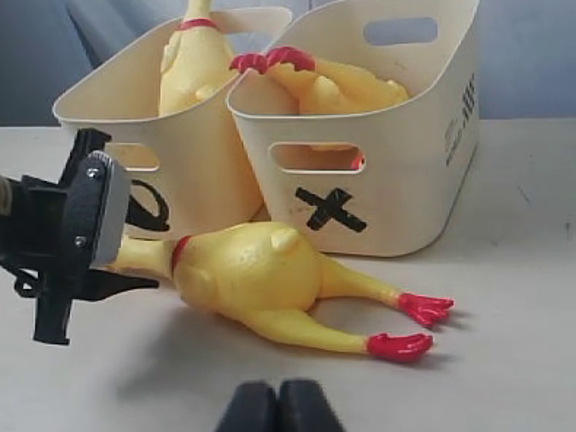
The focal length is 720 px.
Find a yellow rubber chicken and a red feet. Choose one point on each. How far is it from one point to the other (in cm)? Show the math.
Yellow rubber chicken: at (258, 275), depth ~ 54.1 cm
Red feet: at (404, 351), depth ~ 49.8 cm
Difference across the image ~ 11.4 cm
Depth difference = 54.1 - 49.8 = 4.3 cm
Straight-line distance = sqrt(difference across the image**2 + depth difference**2) = sqrt(11.4**2 + 4.3**2) = 12.2 cm
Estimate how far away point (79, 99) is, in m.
0.698
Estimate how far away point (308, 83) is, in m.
0.640
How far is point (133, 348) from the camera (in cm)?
59.5
